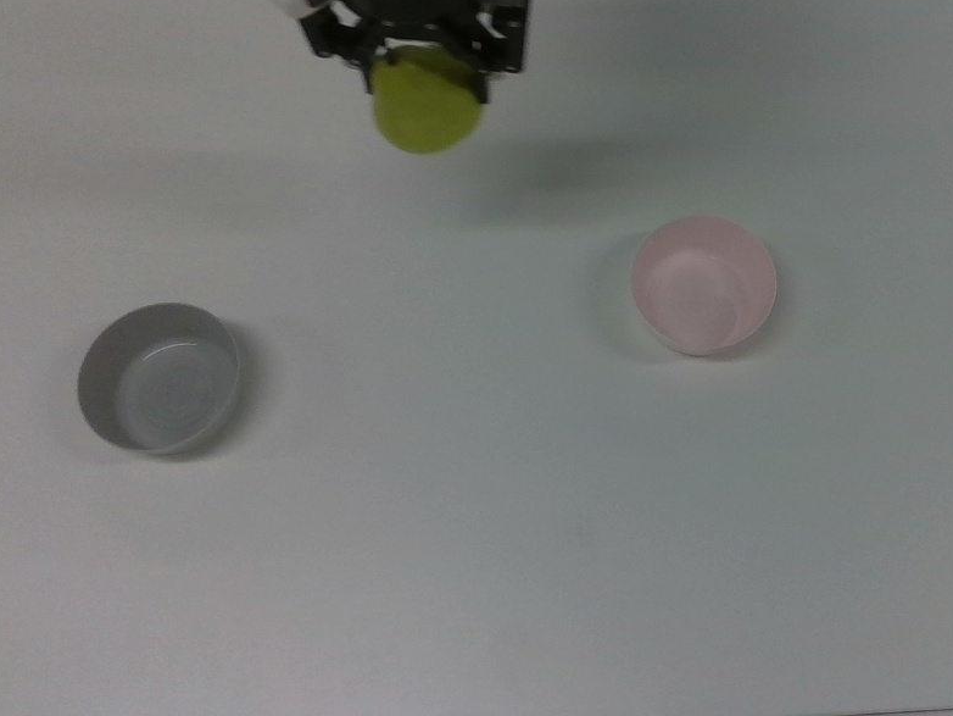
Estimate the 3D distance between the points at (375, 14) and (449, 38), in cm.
5.9
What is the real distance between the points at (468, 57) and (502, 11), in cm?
4.2
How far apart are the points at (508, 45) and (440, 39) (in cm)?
4.2
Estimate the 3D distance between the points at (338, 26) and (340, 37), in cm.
0.8
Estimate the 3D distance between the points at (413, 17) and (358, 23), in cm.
9.8
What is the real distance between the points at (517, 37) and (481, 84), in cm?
6.4
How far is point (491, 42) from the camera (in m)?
0.701
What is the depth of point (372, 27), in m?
0.655
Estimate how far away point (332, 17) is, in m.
0.691
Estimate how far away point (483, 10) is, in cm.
65.5
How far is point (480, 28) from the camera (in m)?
0.694
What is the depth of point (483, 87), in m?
0.722
